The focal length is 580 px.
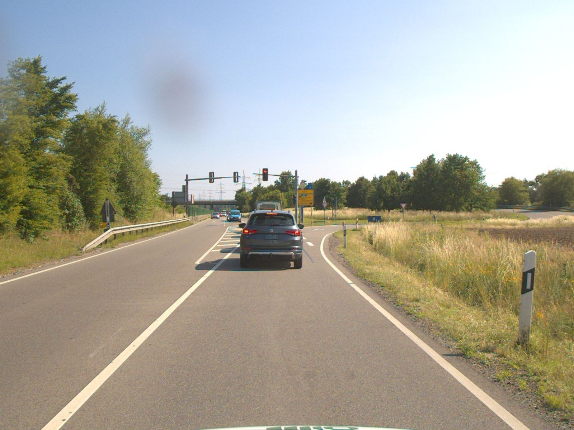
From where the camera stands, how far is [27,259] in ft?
54.7

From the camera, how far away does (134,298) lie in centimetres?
1017

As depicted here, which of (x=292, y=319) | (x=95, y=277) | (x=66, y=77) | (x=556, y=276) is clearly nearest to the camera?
(x=292, y=319)

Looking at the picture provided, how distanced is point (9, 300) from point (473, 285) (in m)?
9.15

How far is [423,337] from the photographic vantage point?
24.2 ft

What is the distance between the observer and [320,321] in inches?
325

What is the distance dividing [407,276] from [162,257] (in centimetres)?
904

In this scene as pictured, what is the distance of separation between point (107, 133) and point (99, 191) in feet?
10.7

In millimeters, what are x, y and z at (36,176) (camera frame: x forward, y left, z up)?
(24050, 10451, 1523)

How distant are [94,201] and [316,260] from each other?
18681 millimetres

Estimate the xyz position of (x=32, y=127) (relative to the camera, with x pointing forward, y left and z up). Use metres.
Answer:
(22.58, 9.98, 3.28)

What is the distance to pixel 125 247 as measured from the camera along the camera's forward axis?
80.9 ft

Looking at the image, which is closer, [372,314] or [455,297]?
[372,314]

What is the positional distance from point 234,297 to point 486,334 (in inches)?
183

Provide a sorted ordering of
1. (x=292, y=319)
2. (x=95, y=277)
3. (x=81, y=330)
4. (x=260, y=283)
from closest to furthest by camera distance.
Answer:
(x=81, y=330) → (x=292, y=319) → (x=260, y=283) → (x=95, y=277)

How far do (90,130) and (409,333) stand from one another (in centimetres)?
2915

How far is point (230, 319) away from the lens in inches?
333

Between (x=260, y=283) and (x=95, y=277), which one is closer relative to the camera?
(x=260, y=283)

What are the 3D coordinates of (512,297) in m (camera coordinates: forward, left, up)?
(10.30, -3.99, -1.39)

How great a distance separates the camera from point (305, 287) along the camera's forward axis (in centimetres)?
1215

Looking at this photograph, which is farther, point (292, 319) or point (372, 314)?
point (372, 314)

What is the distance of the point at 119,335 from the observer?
7213 millimetres

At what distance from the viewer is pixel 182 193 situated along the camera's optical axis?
70829 mm
